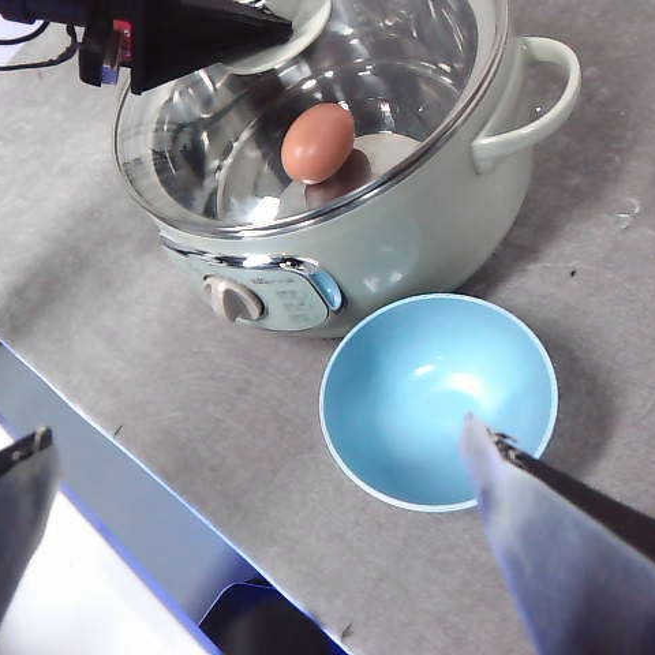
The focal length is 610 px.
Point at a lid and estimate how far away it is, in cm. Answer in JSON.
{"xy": [214, 123], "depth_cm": 43.3}
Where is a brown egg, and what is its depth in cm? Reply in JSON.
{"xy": [317, 141], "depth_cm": 39.2}
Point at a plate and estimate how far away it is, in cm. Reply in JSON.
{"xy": [440, 397], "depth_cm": 36.7}
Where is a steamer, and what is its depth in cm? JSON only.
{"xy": [405, 232], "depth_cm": 32.1}
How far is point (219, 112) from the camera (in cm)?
43.3
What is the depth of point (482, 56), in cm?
30.9
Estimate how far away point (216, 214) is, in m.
0.423
